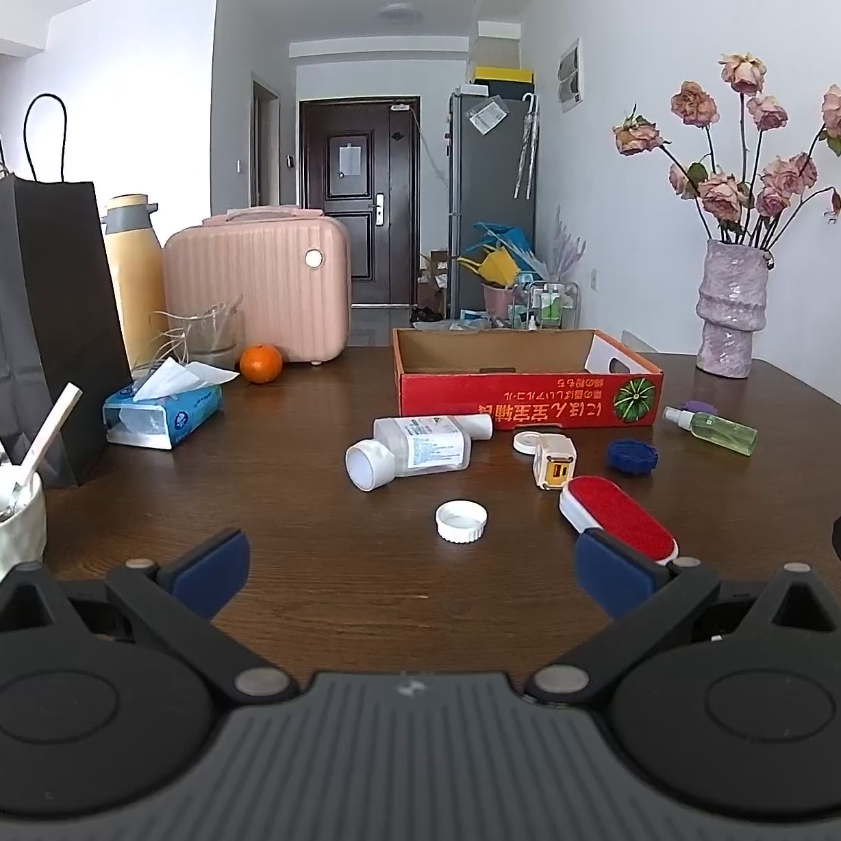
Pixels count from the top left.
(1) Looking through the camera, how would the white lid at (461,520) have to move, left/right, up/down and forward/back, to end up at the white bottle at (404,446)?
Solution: 1.9 inches left, then 2.2 inches up, then 2.7 inches forward
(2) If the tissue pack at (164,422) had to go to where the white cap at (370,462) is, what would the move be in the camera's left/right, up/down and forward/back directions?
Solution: 9.5 inches right, then 1.3 inches down, then 2.8 inches back
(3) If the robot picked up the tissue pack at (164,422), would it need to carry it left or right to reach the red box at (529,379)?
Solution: Right
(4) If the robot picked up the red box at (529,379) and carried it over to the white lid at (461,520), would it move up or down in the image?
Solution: Down
